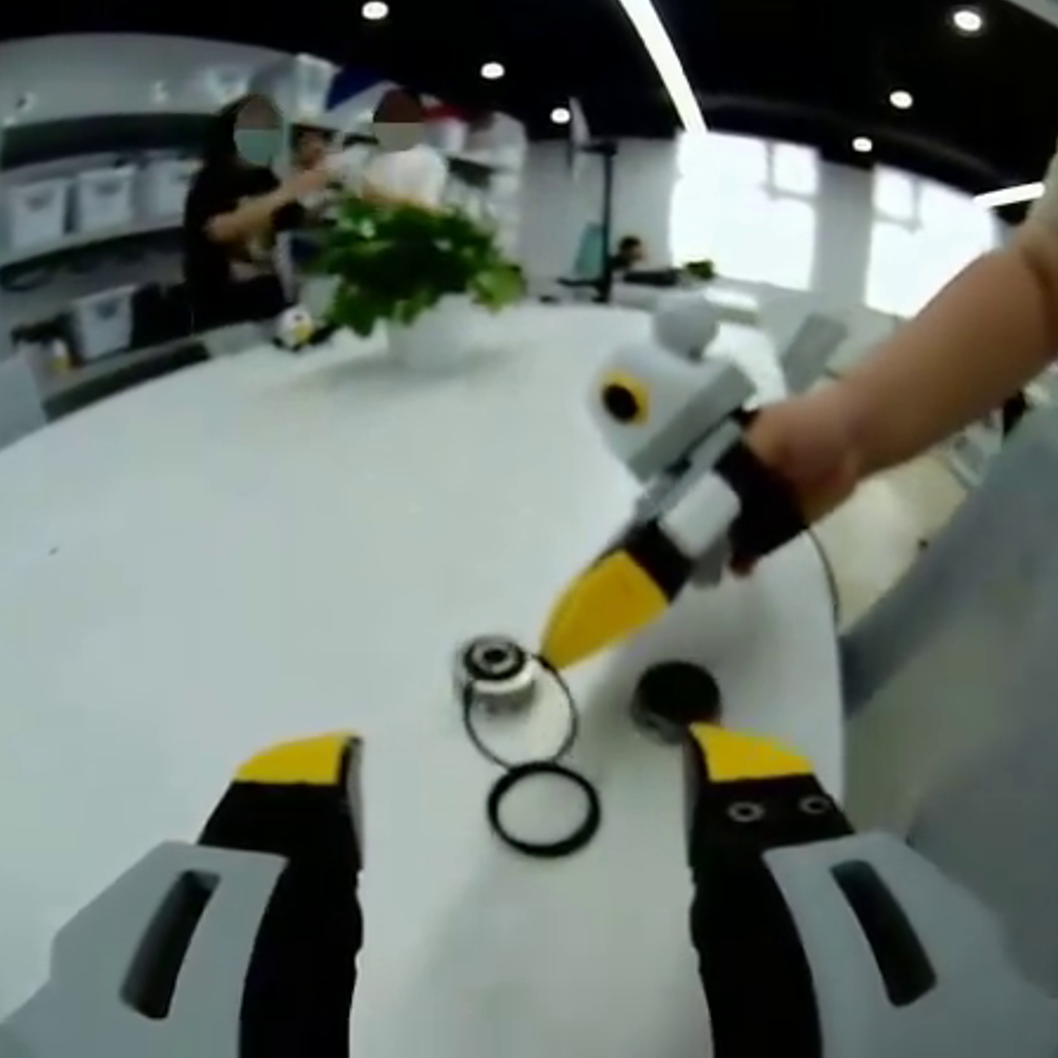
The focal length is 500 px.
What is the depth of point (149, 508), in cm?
39.1
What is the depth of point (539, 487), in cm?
43.6
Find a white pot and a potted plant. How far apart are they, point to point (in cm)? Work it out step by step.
White pot: pixel (433, 343), depth ≈ 78.6 cm
Potted plant: pixel (412, 268), depth ≈ 69.3 cm
Gap across the image ≈ 9.9 cm
Depth gap = 78.6 - 69.3 = 9.3 cm
Distance = √(gap across the image² + depth gap²) = √(9.9² + 9.3²) = 13.6 cm
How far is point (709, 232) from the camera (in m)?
4.129
